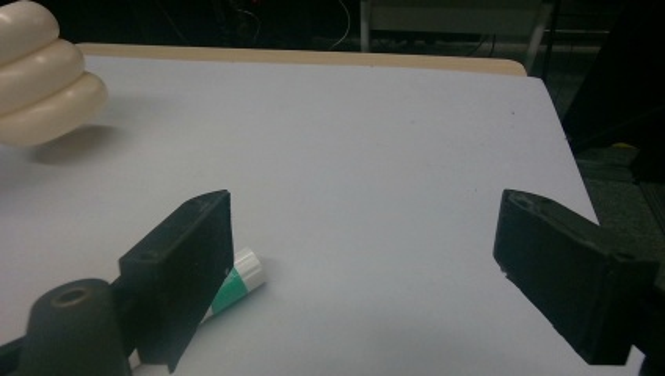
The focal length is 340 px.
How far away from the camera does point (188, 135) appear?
1.146 feet

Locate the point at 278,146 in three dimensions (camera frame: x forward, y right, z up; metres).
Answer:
(0.325, -0.051, 0.039)

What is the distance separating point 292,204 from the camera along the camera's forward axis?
0.27 m

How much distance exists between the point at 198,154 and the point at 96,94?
0.424 ft

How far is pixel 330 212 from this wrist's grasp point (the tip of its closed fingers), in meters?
0.15

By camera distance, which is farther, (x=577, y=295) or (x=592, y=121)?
(x=592, y=121)

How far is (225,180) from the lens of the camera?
0.29 m

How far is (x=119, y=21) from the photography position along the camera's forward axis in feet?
4.67

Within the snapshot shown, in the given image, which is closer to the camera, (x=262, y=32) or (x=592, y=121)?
(x=592, y=121)

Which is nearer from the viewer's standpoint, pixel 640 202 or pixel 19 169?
pixel 19 169

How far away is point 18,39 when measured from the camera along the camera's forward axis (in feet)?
0.93

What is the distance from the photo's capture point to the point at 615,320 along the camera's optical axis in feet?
0.21

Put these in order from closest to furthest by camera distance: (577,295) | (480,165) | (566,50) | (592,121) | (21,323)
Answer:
(577,295) → (21,323) → (480,165) → (592,121) → (566,50)

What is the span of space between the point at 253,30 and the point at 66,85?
177.2cm

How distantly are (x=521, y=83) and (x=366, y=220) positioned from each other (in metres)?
0.26

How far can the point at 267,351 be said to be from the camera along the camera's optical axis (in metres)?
0.19

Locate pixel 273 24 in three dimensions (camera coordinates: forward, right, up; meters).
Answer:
(1.804, -0.309, 0.868)

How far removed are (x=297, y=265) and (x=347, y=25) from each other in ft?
5.79

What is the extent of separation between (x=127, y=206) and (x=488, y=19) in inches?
61.66

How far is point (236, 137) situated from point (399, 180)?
170mm

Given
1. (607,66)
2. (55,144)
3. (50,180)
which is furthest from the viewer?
(607,66)

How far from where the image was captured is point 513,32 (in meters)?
1.41

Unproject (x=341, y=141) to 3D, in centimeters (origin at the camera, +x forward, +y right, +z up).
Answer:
(32.3, 0.9, 4.3)

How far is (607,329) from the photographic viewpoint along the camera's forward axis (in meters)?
0.06

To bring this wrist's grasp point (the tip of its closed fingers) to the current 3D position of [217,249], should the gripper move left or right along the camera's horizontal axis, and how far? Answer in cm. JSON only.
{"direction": "left", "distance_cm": 3.7}

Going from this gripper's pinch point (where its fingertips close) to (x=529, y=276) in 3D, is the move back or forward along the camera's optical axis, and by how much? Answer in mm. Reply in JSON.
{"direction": "back", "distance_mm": 30}

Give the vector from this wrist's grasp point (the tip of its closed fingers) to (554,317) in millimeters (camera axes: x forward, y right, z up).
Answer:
(-37, 41, -22)
